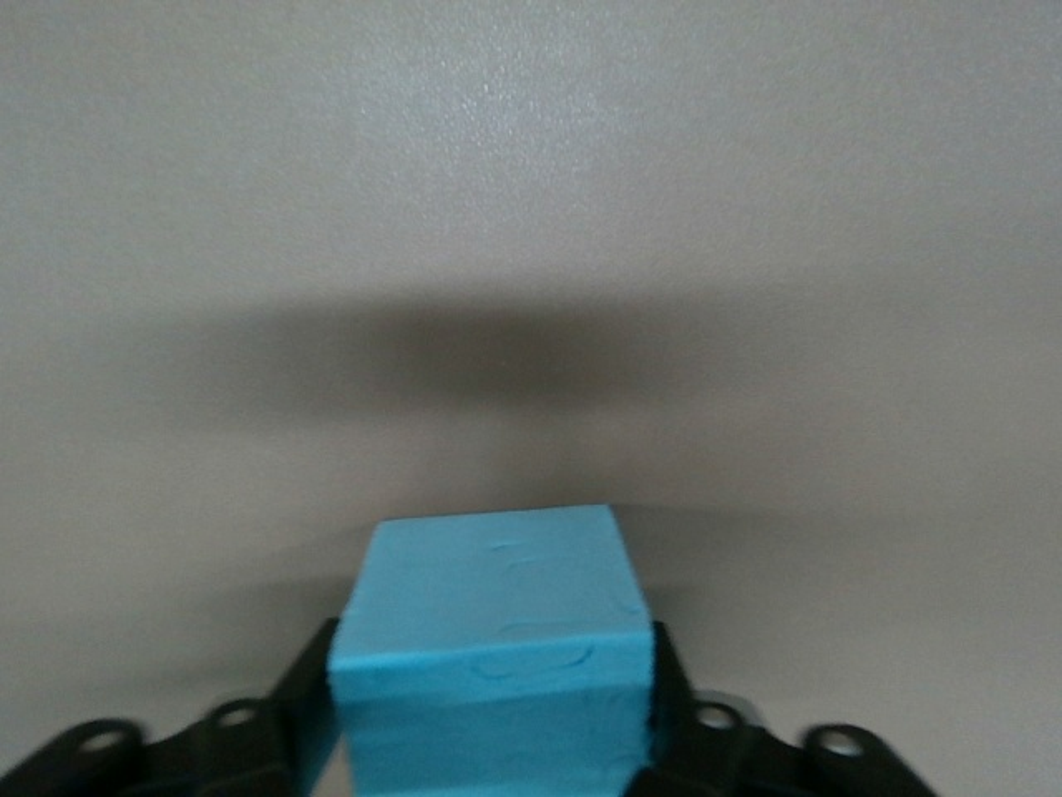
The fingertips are 16 mm off the work surface.
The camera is 158 mm above the work surface.
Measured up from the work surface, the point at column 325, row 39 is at 0 mm.
